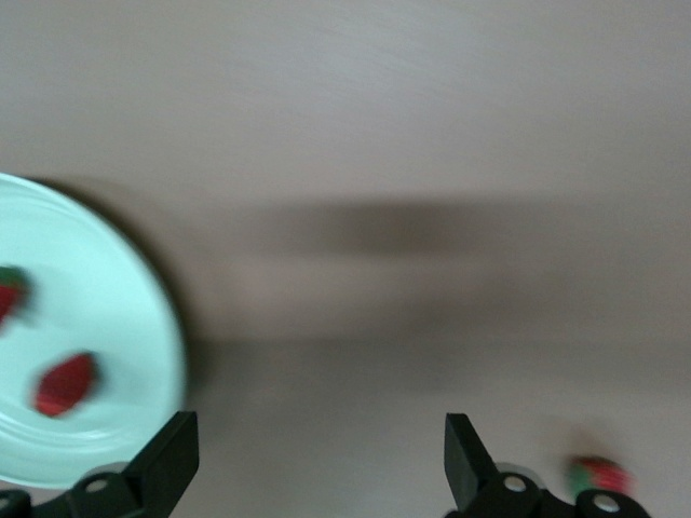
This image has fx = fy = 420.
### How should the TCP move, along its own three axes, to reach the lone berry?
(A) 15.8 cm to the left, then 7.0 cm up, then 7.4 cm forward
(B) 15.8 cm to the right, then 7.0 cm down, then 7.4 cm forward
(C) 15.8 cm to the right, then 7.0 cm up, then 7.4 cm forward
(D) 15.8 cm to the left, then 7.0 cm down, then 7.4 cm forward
B

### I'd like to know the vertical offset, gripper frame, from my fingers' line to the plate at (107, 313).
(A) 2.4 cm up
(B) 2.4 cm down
A

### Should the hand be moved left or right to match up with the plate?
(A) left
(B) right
A

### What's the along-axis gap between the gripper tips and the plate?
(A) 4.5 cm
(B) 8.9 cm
B

